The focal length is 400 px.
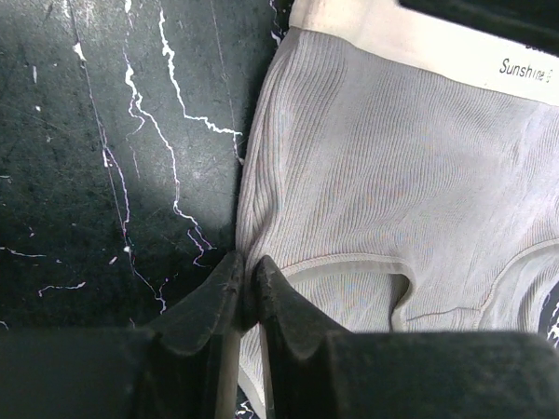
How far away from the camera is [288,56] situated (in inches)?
5.28

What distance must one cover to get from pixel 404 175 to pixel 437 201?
0.100ft

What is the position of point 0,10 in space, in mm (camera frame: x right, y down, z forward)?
(-66, -47, 91)

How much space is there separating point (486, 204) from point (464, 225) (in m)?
0.019

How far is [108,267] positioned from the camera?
0.124 meters

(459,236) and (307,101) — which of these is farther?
(459,236)

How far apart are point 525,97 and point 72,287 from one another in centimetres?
22.6

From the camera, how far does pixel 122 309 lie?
0.131 metres

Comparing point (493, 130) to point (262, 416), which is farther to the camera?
point (493, 130)

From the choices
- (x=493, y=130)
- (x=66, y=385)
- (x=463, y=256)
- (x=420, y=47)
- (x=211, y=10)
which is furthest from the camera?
(x=463, y=256)

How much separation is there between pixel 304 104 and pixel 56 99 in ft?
0.261

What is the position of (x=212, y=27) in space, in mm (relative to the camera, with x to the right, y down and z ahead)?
(-20, -54, 120)

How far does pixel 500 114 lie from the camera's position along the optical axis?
207 mm

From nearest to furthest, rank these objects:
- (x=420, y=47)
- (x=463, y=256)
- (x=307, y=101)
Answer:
1. (x=307, y=101)
2. (x=420, y=47)
3. (x=463, y=256)

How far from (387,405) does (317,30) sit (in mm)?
130

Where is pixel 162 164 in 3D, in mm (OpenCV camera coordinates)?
(-37, -14, 124)

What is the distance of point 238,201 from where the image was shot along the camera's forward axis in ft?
0.469

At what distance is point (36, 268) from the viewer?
113 mm

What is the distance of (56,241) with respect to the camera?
0.372ft

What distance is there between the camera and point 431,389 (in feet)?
0.103

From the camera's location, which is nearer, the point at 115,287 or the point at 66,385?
the point at 66,385

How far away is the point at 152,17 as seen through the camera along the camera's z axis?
0.110m

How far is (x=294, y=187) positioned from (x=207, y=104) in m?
0.046
